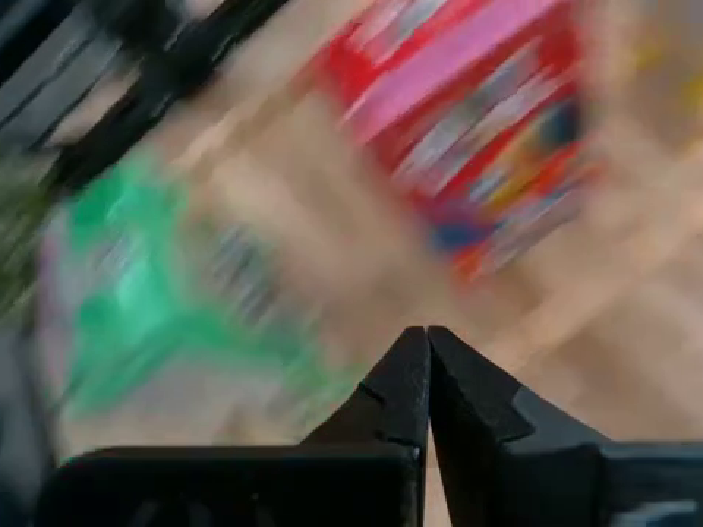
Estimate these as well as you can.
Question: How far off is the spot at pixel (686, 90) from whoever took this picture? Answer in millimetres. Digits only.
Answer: 172

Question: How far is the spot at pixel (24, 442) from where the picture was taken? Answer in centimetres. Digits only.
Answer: 55.6

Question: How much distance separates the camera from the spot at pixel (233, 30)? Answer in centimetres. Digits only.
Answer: 65.0

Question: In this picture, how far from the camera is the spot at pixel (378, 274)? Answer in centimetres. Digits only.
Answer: 24.6

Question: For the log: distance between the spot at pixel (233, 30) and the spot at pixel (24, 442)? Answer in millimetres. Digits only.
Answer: 567

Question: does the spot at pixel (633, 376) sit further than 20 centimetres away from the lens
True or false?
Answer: true

